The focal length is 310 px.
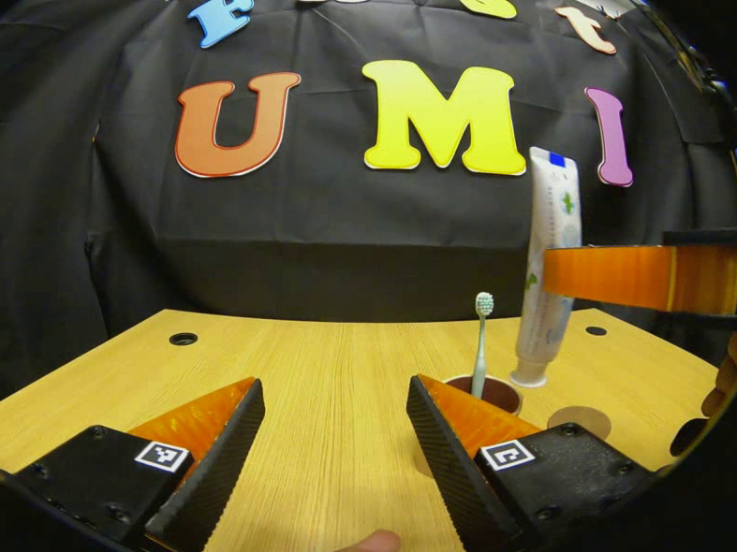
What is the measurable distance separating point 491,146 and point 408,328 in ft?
1.47

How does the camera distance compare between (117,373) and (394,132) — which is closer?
(117,373)

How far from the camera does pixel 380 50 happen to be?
1.598ft

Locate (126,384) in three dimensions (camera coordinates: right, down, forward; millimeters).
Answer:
(-300, 166, 264)

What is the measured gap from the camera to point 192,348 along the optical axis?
1.312ft

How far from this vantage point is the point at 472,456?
0.08m

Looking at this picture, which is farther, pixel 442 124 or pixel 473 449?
pixel 442 124

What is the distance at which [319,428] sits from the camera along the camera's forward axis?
26.3 cm

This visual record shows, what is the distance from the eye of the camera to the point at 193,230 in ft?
1.72

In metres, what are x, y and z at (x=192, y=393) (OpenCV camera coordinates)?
(-0.204, 0.164, 0.286)

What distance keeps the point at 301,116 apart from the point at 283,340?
19.25 inches

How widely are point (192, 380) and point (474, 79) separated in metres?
0.82

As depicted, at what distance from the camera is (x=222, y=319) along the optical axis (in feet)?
1.77

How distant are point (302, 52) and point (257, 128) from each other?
249mm

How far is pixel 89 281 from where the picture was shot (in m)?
0.47

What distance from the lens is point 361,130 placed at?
20.63 inches

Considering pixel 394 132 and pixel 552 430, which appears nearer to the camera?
pixel 552 430

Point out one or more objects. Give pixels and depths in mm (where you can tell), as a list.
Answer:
- brush (480, 343)
- cup (493, 392)
- desk (324, 367): 392 mm
- coaster (580, 421)
- paste (552, 210)
